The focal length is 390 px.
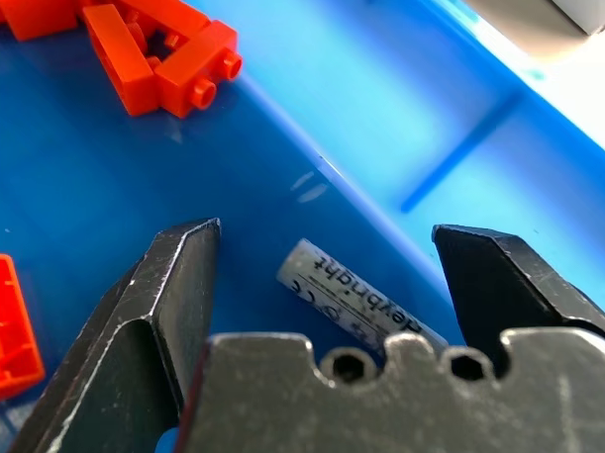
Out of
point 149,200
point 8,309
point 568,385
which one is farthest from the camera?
point 149,200

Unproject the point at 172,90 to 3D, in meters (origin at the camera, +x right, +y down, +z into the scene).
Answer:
(-0.038, -0.040, 0.115)

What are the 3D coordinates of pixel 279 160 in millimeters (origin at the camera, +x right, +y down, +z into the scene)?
(-7, -21, 123)

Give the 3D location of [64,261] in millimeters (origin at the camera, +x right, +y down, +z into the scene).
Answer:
(-61, 9, 99)

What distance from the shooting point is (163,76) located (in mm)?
113

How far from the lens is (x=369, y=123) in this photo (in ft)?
0.448

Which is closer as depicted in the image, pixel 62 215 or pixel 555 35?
pixel 62 215

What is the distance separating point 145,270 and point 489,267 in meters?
0.065

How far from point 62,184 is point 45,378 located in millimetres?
52

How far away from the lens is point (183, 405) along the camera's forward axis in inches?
2.63

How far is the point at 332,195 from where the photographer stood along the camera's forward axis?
0.120 metres

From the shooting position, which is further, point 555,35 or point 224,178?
point 555,35

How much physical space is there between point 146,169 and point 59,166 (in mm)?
24

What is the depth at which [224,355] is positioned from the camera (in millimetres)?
53

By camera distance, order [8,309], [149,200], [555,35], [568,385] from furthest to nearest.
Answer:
[555,35]
[149,200]
[8,309]
[568,385]

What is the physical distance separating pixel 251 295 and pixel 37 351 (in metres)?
0.049

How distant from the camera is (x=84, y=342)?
57 mm

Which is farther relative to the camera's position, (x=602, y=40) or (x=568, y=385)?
(x=602, y=40)

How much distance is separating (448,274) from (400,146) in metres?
0.056

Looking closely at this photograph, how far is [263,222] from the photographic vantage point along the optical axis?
113mm

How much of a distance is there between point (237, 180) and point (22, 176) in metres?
0.059

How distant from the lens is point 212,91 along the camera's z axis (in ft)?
0.397

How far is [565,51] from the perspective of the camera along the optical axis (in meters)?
0.180
